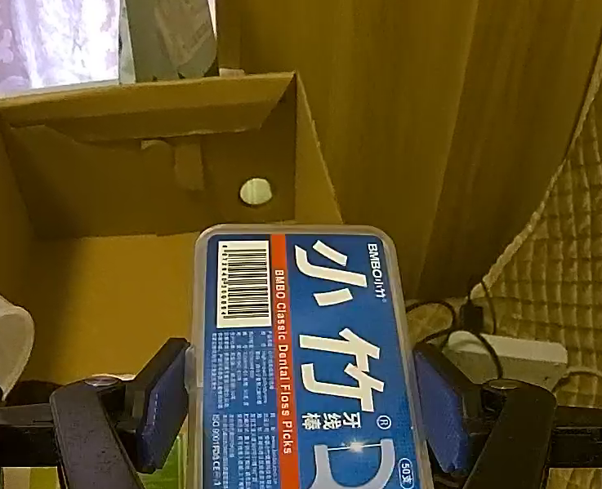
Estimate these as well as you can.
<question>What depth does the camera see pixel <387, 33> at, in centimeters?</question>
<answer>66.5 cm</answer>
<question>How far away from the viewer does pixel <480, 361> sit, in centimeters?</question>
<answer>70.8 cm</answer>
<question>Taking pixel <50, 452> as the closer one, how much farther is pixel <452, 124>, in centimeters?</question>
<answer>69.1 cm</answer>
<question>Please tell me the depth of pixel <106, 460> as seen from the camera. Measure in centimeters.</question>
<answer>7.4 cm</answer>
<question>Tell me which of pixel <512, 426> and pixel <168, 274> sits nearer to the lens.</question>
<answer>pixel <512, 426></answer>
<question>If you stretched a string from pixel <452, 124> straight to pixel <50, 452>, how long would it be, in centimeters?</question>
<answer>75.5 cm</answer>
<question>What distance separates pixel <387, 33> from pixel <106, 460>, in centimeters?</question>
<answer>66.1 cm</answer>
